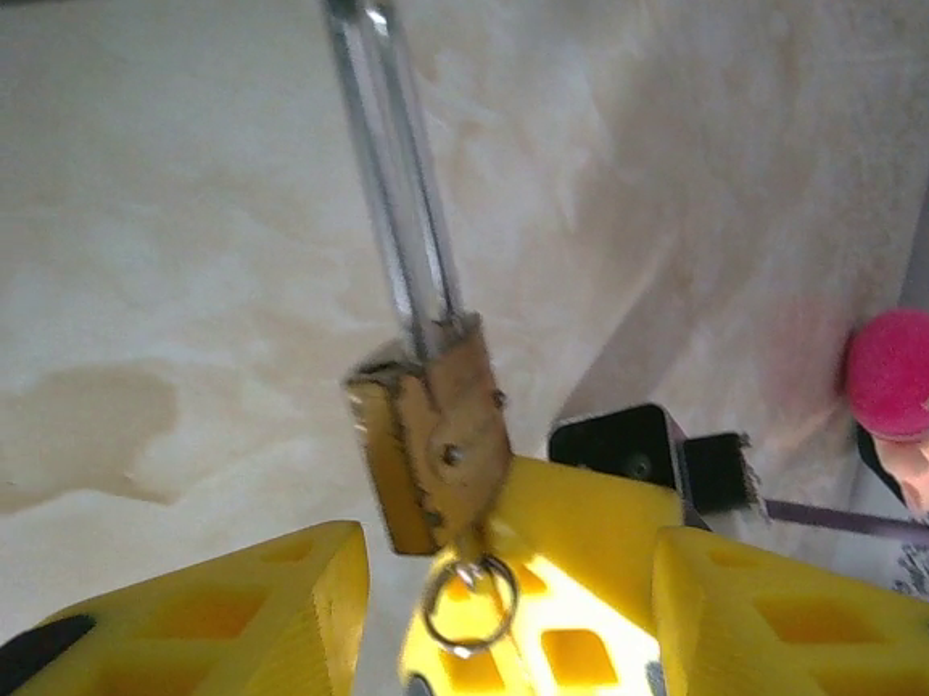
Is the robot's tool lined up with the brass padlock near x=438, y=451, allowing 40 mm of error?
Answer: yes
